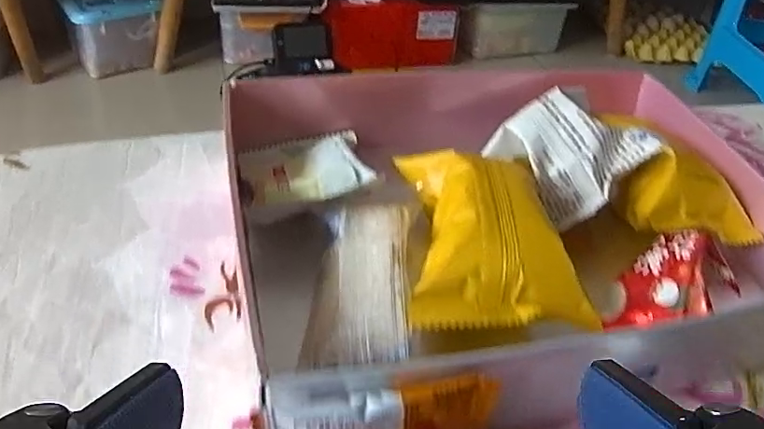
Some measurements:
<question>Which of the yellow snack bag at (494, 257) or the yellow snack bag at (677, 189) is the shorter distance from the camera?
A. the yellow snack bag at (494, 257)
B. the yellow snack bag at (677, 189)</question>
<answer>A</answer>
